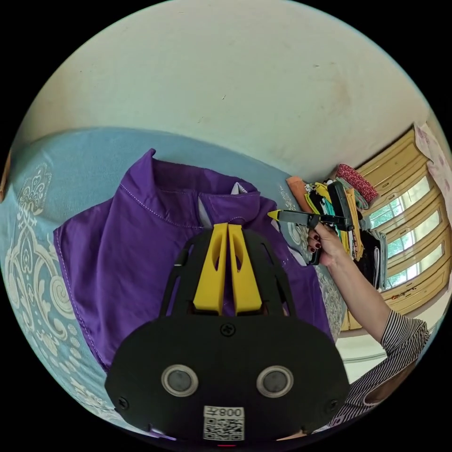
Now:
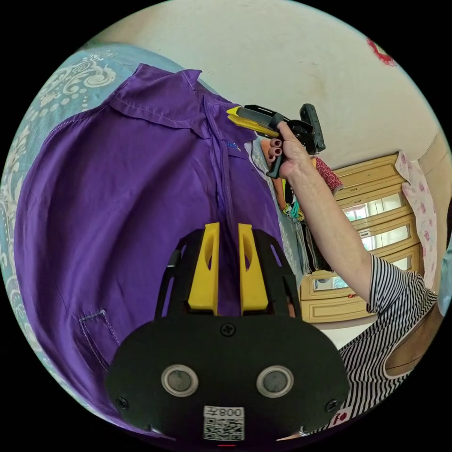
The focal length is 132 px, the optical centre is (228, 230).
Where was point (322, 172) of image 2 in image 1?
[355, 183]
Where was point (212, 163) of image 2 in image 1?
hidden
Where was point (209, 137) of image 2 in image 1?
hidden
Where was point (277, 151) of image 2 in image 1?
moved
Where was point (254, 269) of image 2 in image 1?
moved
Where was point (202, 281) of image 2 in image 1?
moved
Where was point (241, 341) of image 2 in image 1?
on the gripper
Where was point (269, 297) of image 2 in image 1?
on the gripper
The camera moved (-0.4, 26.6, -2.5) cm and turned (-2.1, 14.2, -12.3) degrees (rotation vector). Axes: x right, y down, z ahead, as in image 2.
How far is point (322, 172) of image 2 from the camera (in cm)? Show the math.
Same point in image 1: (355, 183)
Lens distortion: too large to triangulate
Depth: about 77.5 cm
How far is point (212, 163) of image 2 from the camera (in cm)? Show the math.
Same point in image 1: hidden, so can't triangulate
Depth: about 20.4 cm
